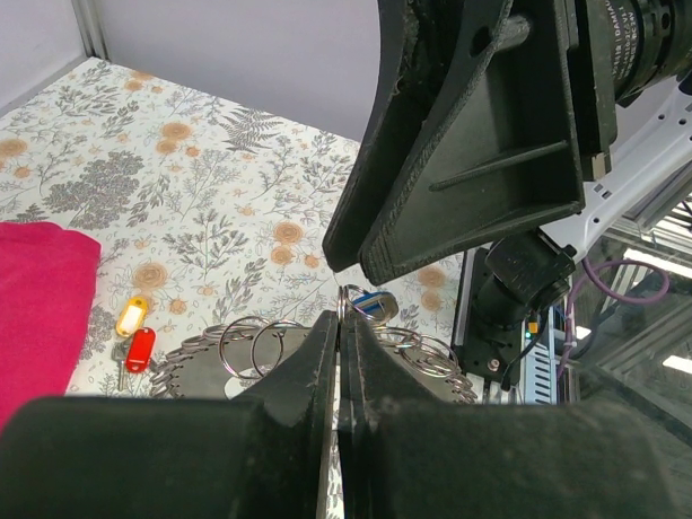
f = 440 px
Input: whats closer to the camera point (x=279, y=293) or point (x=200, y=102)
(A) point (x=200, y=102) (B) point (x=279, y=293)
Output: B
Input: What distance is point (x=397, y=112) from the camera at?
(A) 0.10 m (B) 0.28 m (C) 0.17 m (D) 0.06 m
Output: C
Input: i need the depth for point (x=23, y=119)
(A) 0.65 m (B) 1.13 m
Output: A
